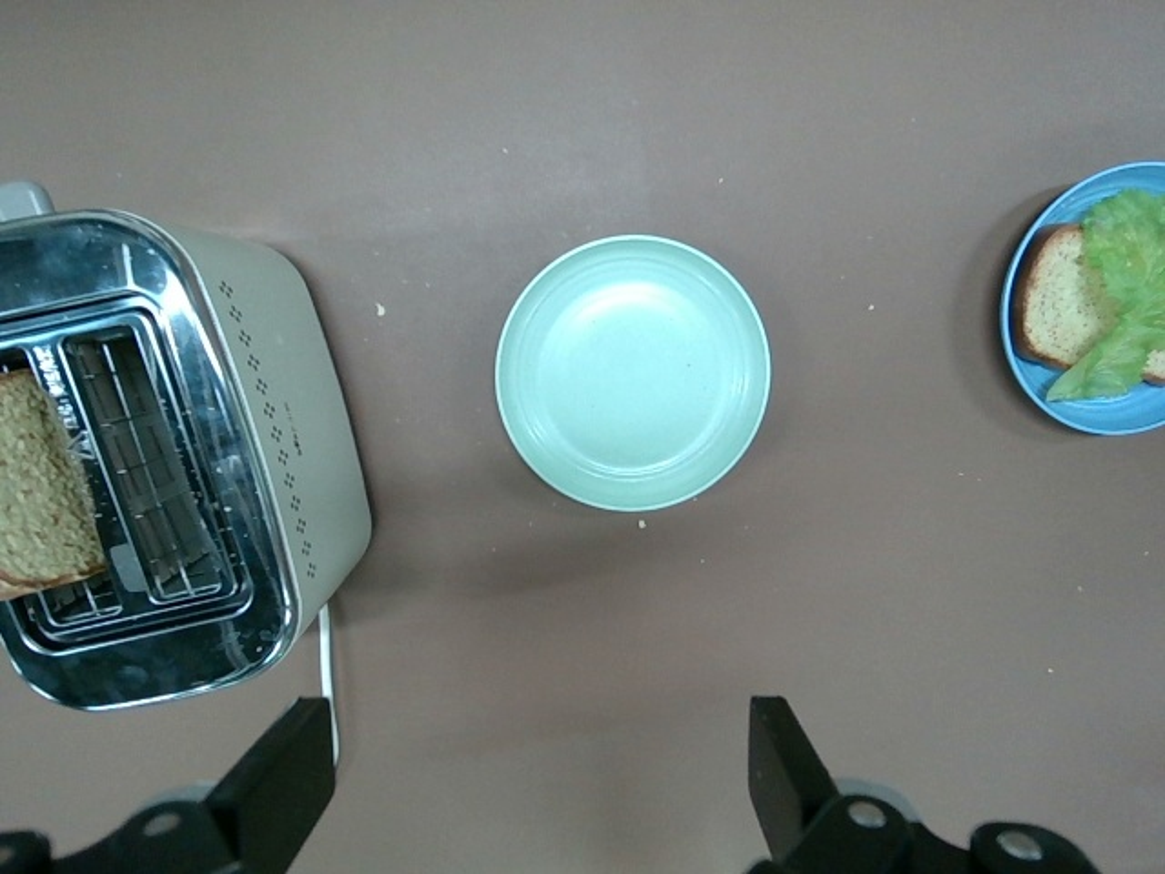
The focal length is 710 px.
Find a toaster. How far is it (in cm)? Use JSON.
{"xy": [301, 457], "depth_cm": 40.8}
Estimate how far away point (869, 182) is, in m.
0.514
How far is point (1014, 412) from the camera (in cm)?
55.2
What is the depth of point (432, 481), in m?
0.539
